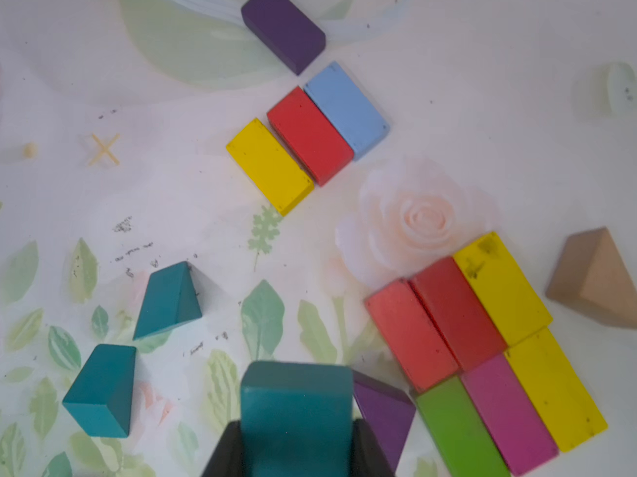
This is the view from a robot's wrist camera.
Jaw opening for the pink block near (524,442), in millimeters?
Probably around 28 millimeters.
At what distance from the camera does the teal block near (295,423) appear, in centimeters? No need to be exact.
8 centimeters from the camera.
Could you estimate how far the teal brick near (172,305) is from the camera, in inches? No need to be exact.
Close to 8 inches.
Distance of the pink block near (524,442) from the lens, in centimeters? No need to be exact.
It's 19 centimeters away.
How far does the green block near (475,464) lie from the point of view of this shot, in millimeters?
I'd say 190 millimeters.
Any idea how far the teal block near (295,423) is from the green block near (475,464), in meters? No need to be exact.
Straight line: 0.17 meters.
